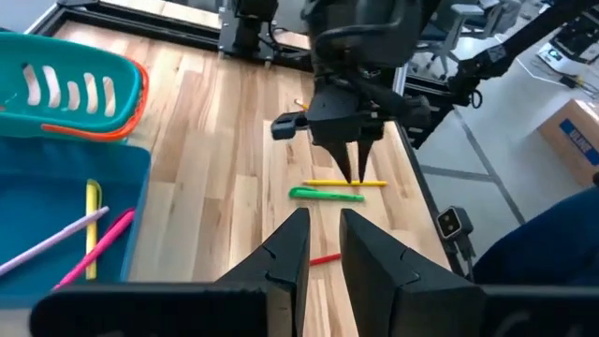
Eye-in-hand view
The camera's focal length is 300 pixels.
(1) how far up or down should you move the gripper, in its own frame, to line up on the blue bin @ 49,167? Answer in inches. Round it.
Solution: The gripper's vertical error to the blue bin @ 49,167, expressed in its own frame, is 3 inches down.
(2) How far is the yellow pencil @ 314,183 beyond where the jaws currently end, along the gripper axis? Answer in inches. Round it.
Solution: 16 inches in the pointing direction.
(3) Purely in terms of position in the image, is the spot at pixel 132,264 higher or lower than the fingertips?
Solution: The spot at pixel 132,264 is lower in the image.
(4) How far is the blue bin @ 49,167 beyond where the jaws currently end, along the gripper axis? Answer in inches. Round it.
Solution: 11 inches in the pointing direction.
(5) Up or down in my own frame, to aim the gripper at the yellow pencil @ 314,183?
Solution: Move the gripper down.
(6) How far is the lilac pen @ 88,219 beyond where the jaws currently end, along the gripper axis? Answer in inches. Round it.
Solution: 9 inches in the pointing direction.
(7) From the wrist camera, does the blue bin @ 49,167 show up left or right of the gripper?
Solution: Left, judging by the image.
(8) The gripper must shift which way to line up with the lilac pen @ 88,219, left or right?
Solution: The answer is left.
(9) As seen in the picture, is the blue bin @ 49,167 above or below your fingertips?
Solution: In the picture, the blue bin @ 49,167 is above the fingertips.
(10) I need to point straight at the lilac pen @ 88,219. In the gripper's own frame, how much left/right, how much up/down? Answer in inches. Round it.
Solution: The gripper should go 11 inches left and 5 inches down.
